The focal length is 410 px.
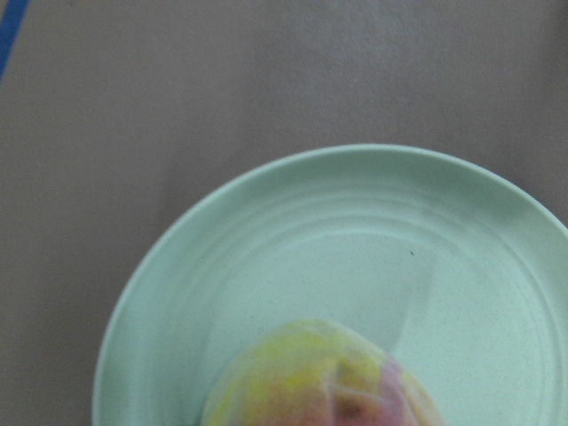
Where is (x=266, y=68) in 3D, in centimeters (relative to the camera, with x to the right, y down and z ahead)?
(-0.9, -7.2, 20.6)

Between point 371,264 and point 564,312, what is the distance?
9.5cm

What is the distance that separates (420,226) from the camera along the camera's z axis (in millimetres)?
204

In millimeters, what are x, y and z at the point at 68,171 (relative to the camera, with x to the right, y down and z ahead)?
(-109, -20, 206)

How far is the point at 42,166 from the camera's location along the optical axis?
0.206m

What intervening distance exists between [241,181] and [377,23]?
10.8 cm

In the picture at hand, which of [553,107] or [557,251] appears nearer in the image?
[557,251]

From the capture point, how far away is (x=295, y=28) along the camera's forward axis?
0.207 m

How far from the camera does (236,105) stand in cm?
20.9

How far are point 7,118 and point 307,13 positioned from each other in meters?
0.160

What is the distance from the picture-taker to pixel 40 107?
0.205m

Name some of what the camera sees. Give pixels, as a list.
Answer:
- peach [323,382]

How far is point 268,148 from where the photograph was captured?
0.208 metres

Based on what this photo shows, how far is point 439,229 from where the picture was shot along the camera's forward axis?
0.667ft

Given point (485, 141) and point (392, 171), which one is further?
point (485, 141)

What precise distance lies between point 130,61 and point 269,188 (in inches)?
3.78

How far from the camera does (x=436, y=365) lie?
0.670ft
